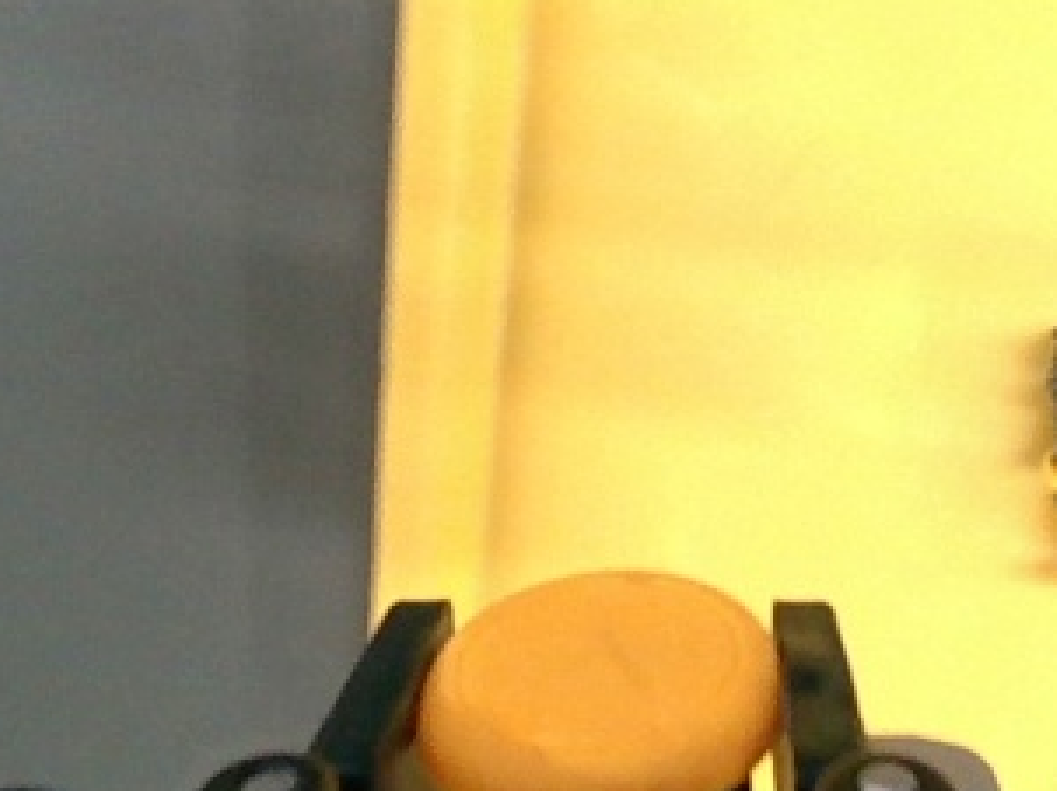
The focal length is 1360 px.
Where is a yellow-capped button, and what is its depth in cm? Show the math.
Location: (603, 701)
Opposite edges: (421, 701), (778, 701)
Apparent size = 778 - 421 = 357 px
Real size ≈ 3.5 cm
Depth = focal length * real size / apparent size = 1360 * 3.5 / 357 = 13.3 cm
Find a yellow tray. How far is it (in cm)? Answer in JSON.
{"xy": [796, 106], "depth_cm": 35.7}
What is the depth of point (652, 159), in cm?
36.5
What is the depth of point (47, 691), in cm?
44.8
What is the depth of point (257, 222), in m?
0.384
